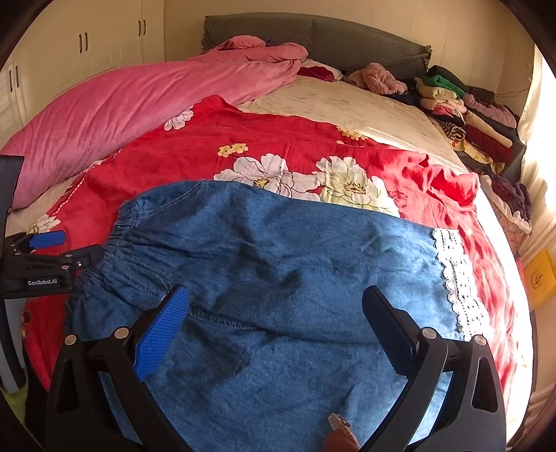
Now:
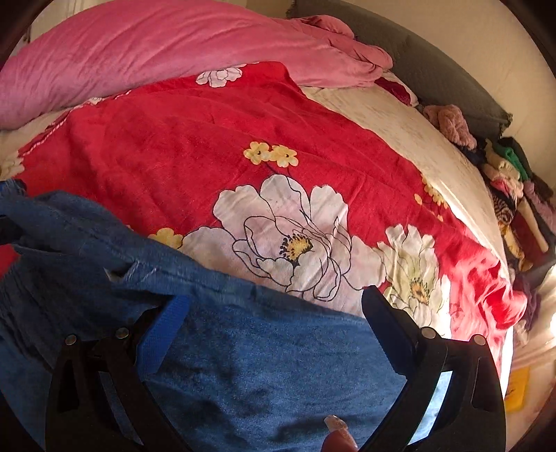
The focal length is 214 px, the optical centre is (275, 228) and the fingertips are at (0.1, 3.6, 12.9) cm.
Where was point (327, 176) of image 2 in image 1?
[266, 149]
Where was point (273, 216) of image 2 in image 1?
[244, 176]
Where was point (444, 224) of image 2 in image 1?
[359, 147]
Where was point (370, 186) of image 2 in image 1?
[294, 145]
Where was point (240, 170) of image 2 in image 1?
[219, 163]
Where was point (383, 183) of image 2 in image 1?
[305, 140]
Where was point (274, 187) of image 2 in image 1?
[240, 164]
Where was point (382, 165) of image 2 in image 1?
[306, 132]
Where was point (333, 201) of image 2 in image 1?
[275, 160]
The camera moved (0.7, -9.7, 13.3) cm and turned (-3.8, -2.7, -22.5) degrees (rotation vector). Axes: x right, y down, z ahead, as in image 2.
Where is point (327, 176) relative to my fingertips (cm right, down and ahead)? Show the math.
In image 1: (266, 149)
Lens distortion: too large to triangulate
Estimated depth ≈ 20.0 cm
Right of the camera ≈ 5.0 cm
Down from the camera ≈ -5.1 cm
From the fingertips = (right, down, depth) − fingertips = (5.0, -5.1, 20.0) − (0.1, 3.6, 12.9) = (4.9, -8.7, 7.1) cm
Would closing now pinch that exact spot? no
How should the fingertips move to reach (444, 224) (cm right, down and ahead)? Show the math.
In image 1: (359, 147)
Lens distortion: too large to triangulate
Estimated depth ≈ 22.0 cm
Right of the camera ≈ 22.5 cm
Down from the camera ≈ -0.6 cm
From the fingertips = (right, down, depth) − fingertips = (22.5, -0.6, 22.0) − (0.1, 3.6, 12.9) = (22.4, -4.2, 9.1) cm
Would closing now pinch that exact spot? no
